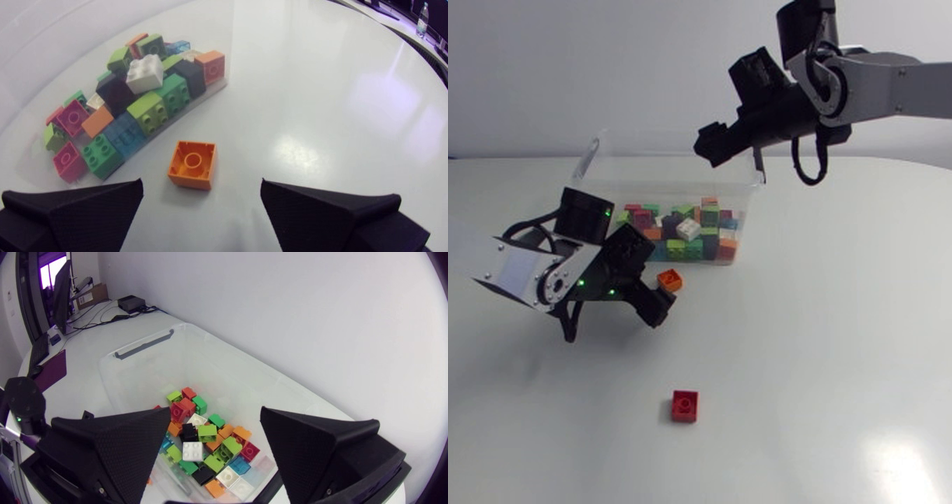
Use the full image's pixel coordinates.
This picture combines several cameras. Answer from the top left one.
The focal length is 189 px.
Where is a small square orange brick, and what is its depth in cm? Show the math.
Pixel: (191, 164)
Endpoints: (188, 187), (194, 142)
Size in the image = √((194 − 188)² + (187 − 142)²) = 45 px
True size ≈ 3.5 cm
Depth = focal length × true size ÷ size in the image = 189 × 3.5 ÷ 45 = 14.7 cm
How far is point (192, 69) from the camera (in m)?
0.165
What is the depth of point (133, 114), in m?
0.150
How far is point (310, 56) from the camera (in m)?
0.241
